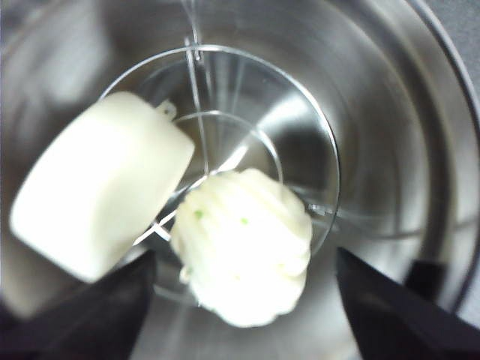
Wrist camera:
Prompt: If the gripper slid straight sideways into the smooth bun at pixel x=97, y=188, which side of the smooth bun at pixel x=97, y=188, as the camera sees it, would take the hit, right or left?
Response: right

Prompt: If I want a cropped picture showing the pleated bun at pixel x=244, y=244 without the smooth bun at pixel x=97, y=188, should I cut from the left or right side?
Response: left

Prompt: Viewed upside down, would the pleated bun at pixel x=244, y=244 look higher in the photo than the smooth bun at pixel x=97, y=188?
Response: yes

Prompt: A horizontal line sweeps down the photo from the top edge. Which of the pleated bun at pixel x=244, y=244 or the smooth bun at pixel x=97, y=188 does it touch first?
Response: the smooth bun

